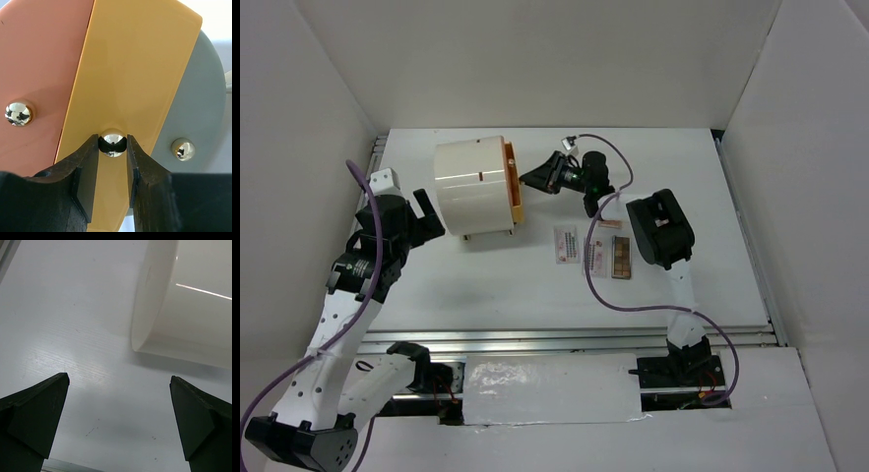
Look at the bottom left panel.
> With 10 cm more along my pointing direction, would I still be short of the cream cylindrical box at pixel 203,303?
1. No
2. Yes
1. No
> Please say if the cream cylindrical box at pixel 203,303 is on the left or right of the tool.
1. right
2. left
1. right
